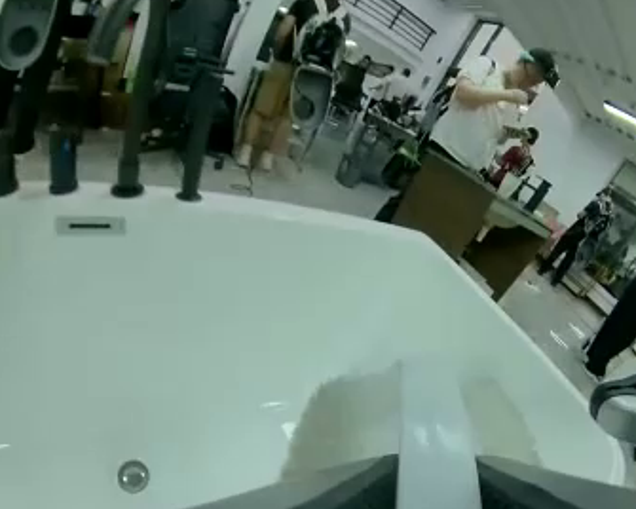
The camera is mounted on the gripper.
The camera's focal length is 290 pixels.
At what distance from the camera does the spot at (x=454, y=346) appear? (Unit: centimetres) Roughly is fine. Digits only.
Answer: 57
At what distance from the camera does the spot at (x=365, y=367) appear? (Unit: centimetres) Roughly is fine. Digits only.
Answer: 71
At what distance from the camera does the spot at (x=264, y=369) appear? (Unit: centimetres) Roughly is fine. Digits only.
Answer: 63
At what distance from the camera does the spot at (x=325, y=190) appear? (Unit: centimetres) Roughly is fine. Digits only.
Answer: 257
